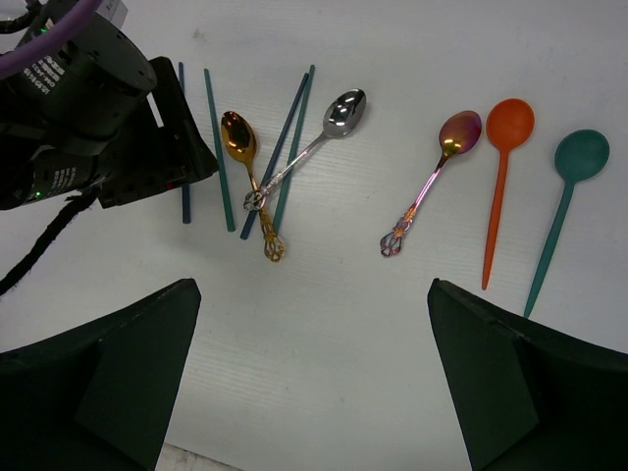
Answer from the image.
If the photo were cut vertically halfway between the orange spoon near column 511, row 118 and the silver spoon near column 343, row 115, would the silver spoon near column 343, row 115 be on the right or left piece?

left

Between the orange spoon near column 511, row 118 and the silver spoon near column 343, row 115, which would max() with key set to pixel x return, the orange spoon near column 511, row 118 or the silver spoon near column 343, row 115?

the orange spoon

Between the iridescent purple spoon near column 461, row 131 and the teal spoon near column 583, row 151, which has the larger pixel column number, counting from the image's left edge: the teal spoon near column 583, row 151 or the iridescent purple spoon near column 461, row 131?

the teal spoon

